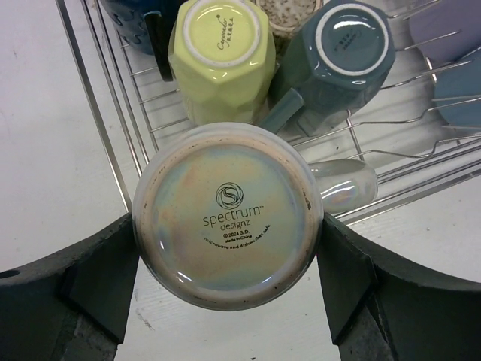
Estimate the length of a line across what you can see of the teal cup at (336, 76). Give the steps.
True size ≈ 7.0 cm
Edge pixels: (285, 50), (374, 95)
Apparent size = √((374 − 285)² + (95 − 50)²) = 100 px
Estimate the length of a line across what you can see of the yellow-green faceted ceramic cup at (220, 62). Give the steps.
True size ≈ 6.9 cm
Edge pixels: (170, 62), (274, 62)
Apparent size = 274 − 170 = 104 px
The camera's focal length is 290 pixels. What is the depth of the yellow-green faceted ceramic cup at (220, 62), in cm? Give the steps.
Distance = focal length × true size ÷ apparent size = 290 × 6.9 ÷ 104 = 19.2 cm
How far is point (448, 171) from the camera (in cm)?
33.3
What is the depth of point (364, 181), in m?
0.155
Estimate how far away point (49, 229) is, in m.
0.299
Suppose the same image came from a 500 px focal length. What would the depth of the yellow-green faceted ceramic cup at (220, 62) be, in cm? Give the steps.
Distance = focal length × true size ÷ apparent size = 500 × 6.9 ÷ 104 = 33.2 cm
